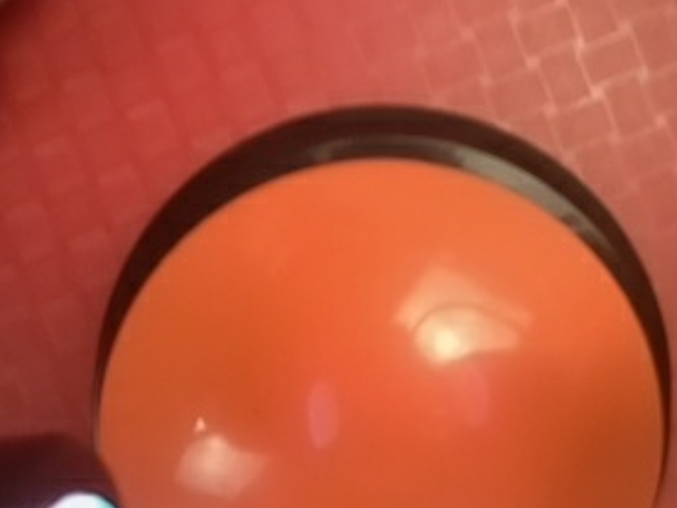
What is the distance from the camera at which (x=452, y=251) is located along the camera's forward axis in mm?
97

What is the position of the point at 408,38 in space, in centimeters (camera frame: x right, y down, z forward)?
(1.1, -3.4, 12.8)

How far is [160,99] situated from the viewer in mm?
132

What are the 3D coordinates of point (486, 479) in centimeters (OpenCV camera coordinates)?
(1.8, 2.7, 9.8)

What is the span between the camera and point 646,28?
0.409 feet

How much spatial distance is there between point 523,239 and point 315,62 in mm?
51

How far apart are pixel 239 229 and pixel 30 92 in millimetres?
56

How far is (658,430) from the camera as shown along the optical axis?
98 mm

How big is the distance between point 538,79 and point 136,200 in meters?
0.067

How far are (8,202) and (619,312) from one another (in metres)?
0.096

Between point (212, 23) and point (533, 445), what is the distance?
8.1 centimetres

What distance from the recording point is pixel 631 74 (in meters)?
0.125

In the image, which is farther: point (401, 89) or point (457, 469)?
point (401, 89)

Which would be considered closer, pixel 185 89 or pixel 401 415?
pixel 401 415

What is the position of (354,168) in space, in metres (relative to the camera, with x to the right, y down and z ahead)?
(0.002, -0.010, 0.098)

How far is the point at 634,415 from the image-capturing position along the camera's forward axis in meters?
0.098

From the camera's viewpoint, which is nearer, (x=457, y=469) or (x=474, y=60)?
(x=457, y=469)

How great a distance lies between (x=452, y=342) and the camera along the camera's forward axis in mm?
97

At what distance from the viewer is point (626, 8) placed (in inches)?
4.91

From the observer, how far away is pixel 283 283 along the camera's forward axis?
99mm

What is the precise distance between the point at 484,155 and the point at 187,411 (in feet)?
0.162
